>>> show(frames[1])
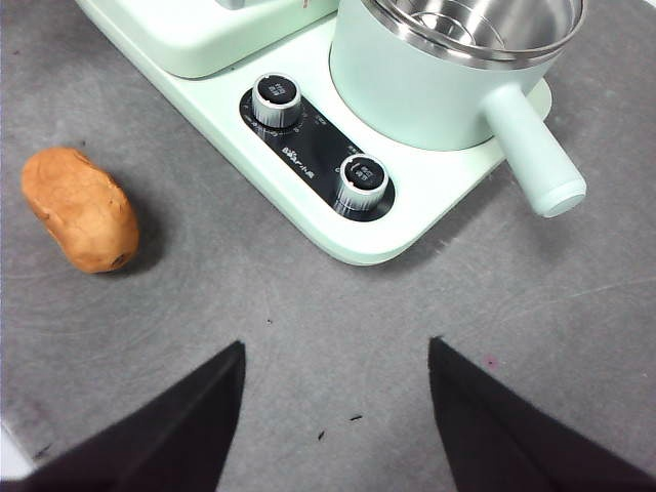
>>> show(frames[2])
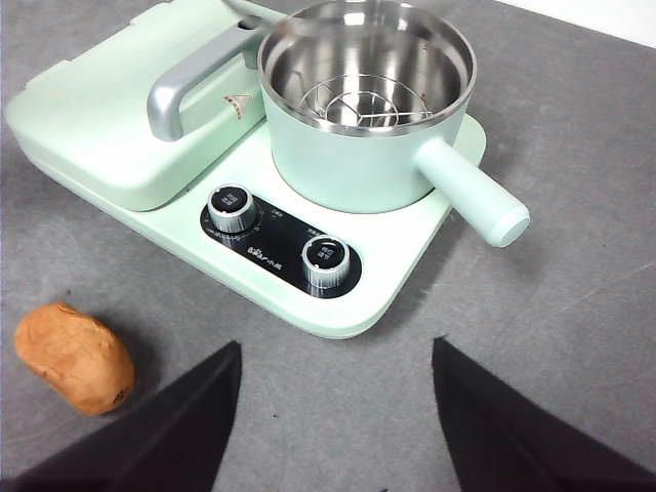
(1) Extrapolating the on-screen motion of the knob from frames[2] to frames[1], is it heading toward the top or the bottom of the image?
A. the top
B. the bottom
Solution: A
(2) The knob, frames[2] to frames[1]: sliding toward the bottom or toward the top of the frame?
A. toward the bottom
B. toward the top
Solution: B
